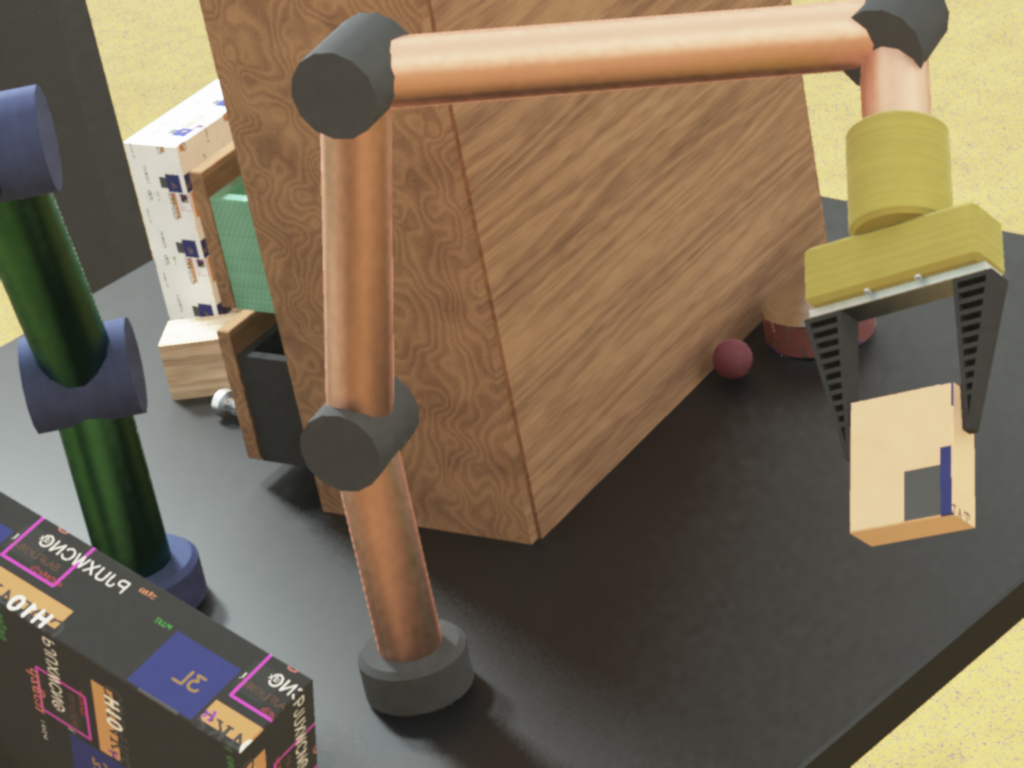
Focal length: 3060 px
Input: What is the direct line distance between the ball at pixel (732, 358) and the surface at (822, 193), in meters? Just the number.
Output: 2.44
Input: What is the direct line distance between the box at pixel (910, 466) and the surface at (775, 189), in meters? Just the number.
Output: 0.67
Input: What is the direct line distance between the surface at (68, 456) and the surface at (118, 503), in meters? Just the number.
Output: 0.05
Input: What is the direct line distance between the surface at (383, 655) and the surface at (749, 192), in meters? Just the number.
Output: 0.56
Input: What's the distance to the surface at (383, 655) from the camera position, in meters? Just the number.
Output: 1.98
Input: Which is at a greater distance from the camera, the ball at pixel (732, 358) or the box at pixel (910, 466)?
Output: ball
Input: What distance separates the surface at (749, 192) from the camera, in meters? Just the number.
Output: 2.35
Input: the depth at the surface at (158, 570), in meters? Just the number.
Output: 2.14
